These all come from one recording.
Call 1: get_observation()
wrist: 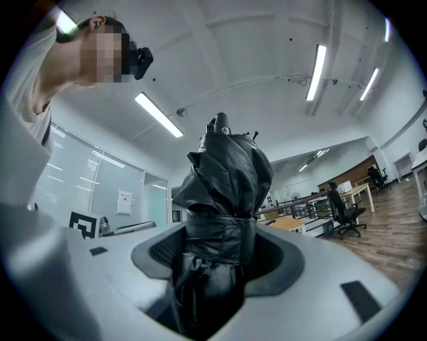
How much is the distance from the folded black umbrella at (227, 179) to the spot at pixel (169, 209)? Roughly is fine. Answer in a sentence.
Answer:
The distance of the folded black umbrella at (227, 179) from the spot at pixel (169, 209) is about 3.4 m.
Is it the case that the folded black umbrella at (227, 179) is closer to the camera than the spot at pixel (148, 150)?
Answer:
Yep
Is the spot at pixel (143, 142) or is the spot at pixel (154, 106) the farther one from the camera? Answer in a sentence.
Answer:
Of the spot at pixel (143, 142) and the spot at pixel (154, 106), the one farther from the camera is the spot at pixel (143, 142).
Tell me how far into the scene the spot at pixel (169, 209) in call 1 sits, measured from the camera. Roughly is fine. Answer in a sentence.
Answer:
The spot at pixel (169, 209) in call 1 is at a depth of 2.9 m.
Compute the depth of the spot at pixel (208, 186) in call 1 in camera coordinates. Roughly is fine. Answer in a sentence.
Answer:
The camera depth at the spot at pixel (208, 186) in call 1 is 0.1 m.
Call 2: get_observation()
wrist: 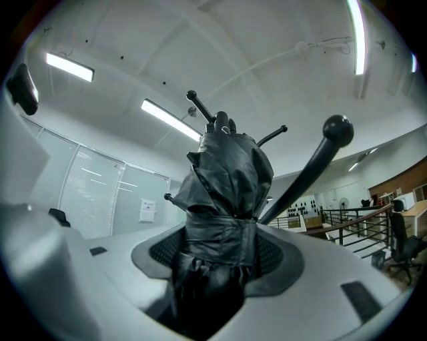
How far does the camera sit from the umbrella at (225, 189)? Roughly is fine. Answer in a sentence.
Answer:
From the lens, the umbrella at (225, 189) is about 0.1 m away.
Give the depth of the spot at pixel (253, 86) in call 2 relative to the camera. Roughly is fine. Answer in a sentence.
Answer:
The distance between the lens and the spot at pixel (253, 86) in call 2 is 1.7 m.
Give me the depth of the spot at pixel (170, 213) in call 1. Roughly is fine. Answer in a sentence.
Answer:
The camera depth at the spot at pixel (170, 213) in call 1 is 2.9 m.
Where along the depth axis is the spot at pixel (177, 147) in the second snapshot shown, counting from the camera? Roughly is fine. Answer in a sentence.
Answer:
Relative to the camera, the spot at pixel (177, 147) in the second snapshot shown sits at a depth of 2.7 m.
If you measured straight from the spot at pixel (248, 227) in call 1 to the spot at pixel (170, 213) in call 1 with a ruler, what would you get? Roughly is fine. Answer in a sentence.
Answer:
The spot at pixel (248, 227) in call 1 and the spot at pixel (170, 213) in call 1 sit about 3.4 m from each other.
